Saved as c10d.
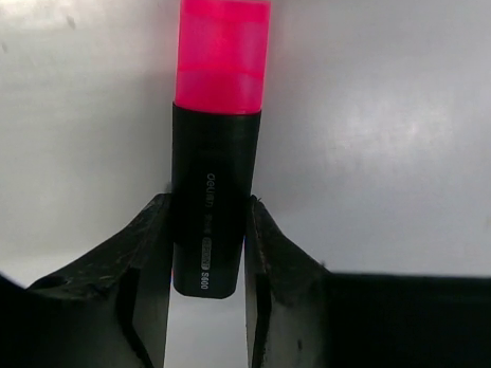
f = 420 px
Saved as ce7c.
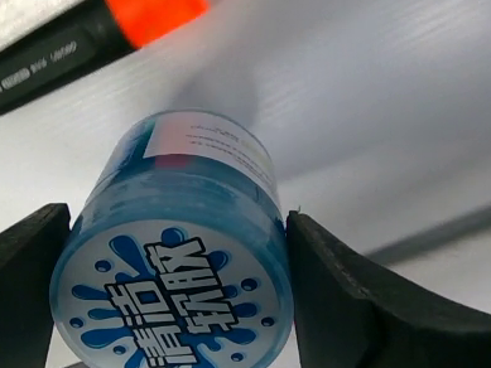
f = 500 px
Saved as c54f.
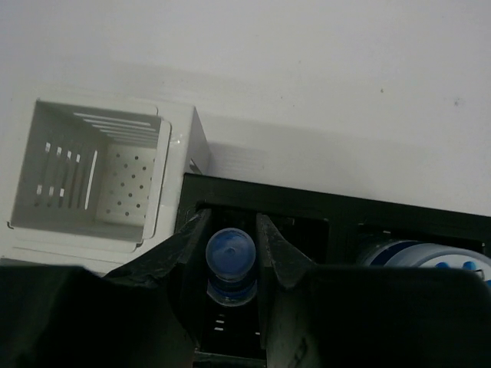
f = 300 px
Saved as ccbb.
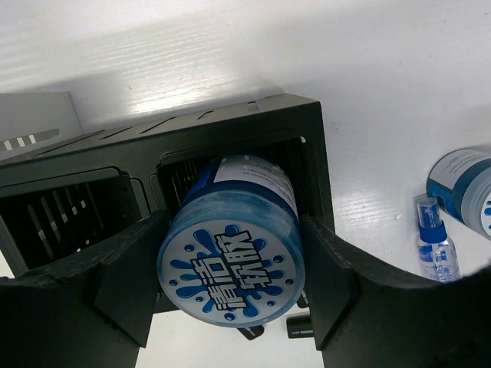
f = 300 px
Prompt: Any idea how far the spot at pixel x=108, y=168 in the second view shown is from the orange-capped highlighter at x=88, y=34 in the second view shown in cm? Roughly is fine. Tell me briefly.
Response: Around 7 cm, point to point.

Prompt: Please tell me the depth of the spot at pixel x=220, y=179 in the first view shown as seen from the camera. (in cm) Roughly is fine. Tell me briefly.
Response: Roughly 13 cm from the viewpoint.

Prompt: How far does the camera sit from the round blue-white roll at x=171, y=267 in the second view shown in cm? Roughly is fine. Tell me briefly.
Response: About 12 cm.

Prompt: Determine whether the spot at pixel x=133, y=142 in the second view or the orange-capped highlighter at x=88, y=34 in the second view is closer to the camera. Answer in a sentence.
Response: The spot at pixel x=133, y=142 in the second view is closer.

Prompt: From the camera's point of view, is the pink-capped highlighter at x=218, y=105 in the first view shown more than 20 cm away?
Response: No.

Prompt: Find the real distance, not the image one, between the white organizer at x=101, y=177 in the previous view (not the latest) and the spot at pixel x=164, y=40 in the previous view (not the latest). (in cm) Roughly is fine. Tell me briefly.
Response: 16 cm

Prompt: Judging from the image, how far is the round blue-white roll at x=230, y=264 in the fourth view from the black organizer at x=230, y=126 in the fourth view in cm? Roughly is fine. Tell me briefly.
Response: Just about 7 cm.

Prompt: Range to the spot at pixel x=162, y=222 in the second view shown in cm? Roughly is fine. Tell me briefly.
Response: Somewhere near 11 cm.

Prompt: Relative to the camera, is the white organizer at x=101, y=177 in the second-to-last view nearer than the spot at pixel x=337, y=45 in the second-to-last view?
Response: Yes.

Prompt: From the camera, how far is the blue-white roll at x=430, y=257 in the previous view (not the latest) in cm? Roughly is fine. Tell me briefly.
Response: Somewhere near 14 cm.

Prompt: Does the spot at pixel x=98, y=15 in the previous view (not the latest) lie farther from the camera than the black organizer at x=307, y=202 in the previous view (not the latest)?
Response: Yes.

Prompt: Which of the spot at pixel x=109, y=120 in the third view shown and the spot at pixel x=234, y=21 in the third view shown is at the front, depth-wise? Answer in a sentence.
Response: The spot at pixel x=109, y=120 in the third view shown is in front.

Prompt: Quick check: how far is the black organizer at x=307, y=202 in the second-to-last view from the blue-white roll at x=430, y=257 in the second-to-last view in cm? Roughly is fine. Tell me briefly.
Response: Close to 6 cm.

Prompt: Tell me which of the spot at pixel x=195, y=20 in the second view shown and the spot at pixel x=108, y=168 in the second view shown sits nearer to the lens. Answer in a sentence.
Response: The spot at pixel x=108, y=168 in the second view shown is nearer.

